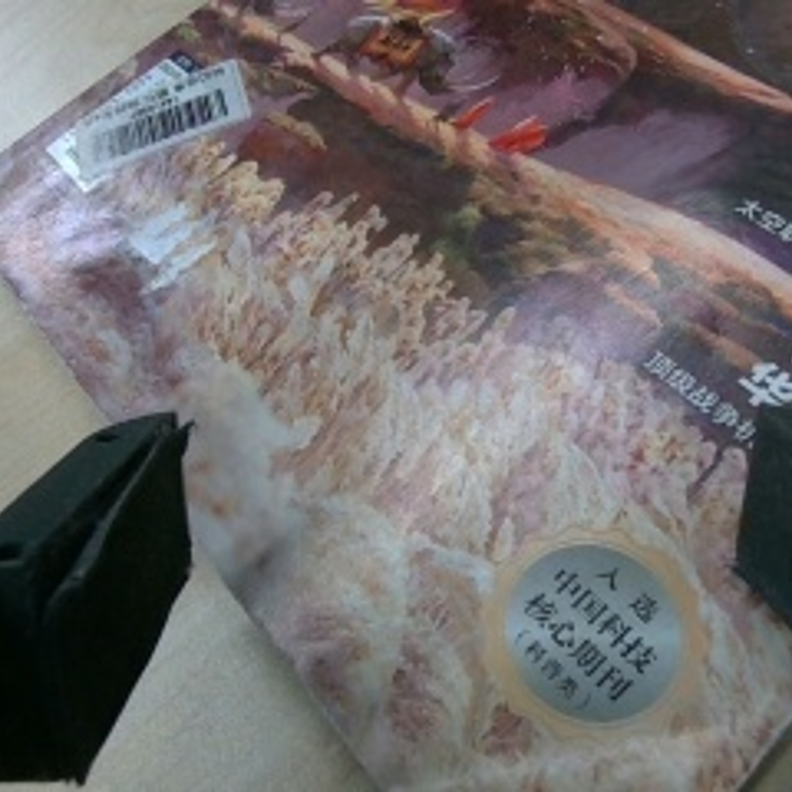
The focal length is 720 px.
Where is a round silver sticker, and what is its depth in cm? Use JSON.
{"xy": [592, 622], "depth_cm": 10.8}
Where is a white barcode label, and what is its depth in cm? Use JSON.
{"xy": [193, 107], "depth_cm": 16.6}
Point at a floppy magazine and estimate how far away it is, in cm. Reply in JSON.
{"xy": [460, 239], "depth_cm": 13.3}
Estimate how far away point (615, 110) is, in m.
0.139
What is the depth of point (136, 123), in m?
0.170
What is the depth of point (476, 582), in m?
0.114
